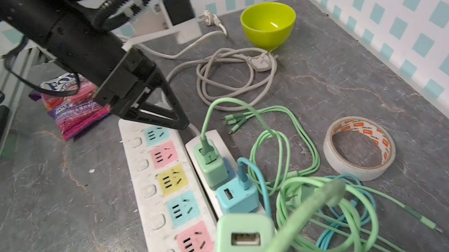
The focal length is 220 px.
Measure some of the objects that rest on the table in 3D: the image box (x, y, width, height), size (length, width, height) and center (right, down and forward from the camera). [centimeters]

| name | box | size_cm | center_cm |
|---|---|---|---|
| masking tape roll | [323, 116, 72, 65] | [9.7, 9.2, 2.3] | [19.2, 3.3, 30.1] |

